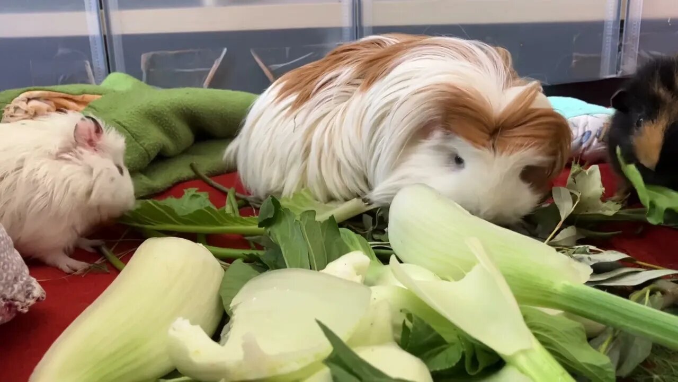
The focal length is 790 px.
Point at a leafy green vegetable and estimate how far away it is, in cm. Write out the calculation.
Location: (188, 215)
Edges: (121, 217), (256, 222)
Apparent span = √((256 − 121)² + (222 − 217)²) = 135 px
Physical span ≈ 9.2 cm
Depth = focal length × physical span / apparent span = 790 × 9.2 / 135 = 53.8 cm
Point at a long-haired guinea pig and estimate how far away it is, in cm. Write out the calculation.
Location: (406, 127)
Edges: (243, 124), (569, 130)
Apparent span = √((569 − 243)² + (130 − 124)²) = 326 px
Physical span ≈ 23.2 cm
Depth = focal length × physical span / apparent span = 790 × 23.2 / 326 = 56.2 cm
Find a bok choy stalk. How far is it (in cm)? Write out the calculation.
Location: (274, 328)
Edges: (174, 364), (369, 293)
Apparent span = √((369 − 174)² + (364 − 293)²) = 208 px
Physical span ≈ 9.7 cm
Depth = focal length × physical span / apparent span = 790 × 9.7 / 208 = 36.8 cm
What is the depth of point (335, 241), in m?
0.454
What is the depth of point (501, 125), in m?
0.524
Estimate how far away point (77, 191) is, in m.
0.512
